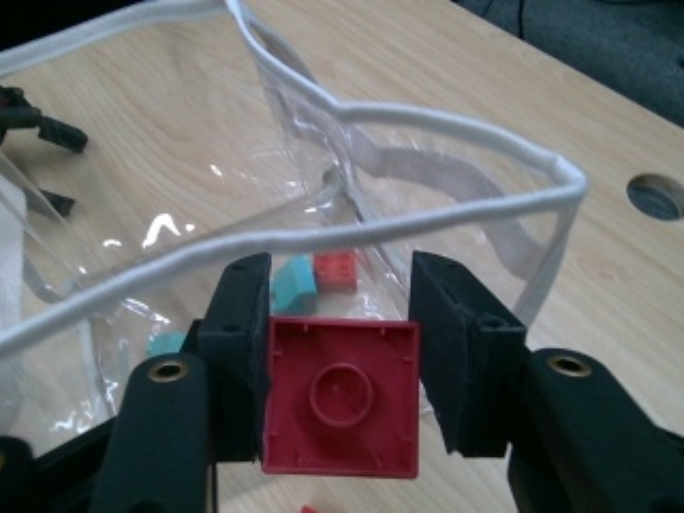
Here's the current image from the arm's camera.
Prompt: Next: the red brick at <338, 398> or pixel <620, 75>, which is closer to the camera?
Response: The closer one is the red brick at <338, 398>.

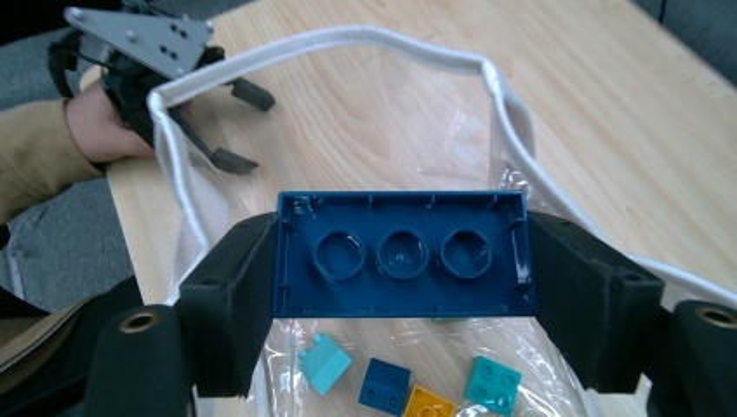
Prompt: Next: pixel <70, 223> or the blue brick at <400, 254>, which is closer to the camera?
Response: The closer one is the blue brick at <400, 254>.

